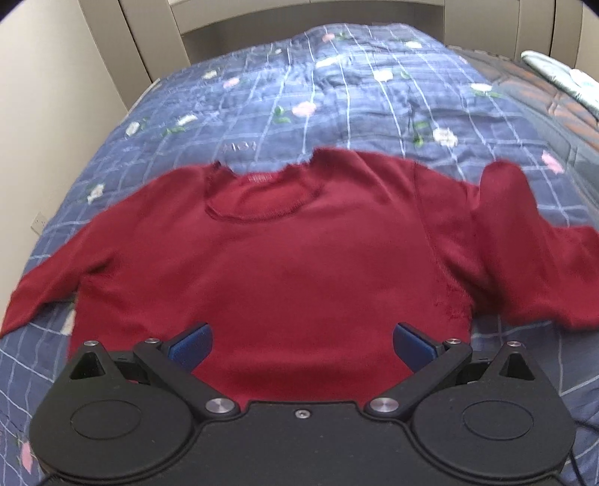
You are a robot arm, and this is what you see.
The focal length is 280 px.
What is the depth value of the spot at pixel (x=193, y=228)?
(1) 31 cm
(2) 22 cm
(1)

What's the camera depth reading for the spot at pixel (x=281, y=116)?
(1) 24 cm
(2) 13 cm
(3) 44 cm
(3)

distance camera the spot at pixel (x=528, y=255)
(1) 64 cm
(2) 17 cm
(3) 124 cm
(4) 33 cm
(2)

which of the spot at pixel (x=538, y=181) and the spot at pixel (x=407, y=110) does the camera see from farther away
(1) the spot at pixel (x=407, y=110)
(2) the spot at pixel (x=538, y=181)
(1)

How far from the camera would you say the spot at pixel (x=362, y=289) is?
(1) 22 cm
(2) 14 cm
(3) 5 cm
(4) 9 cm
(1)

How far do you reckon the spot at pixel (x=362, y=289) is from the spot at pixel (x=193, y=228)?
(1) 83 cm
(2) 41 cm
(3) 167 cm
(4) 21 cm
(4)

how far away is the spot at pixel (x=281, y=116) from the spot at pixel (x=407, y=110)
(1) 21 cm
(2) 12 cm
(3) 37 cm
(1)

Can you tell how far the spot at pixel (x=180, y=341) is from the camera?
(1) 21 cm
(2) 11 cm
(2)

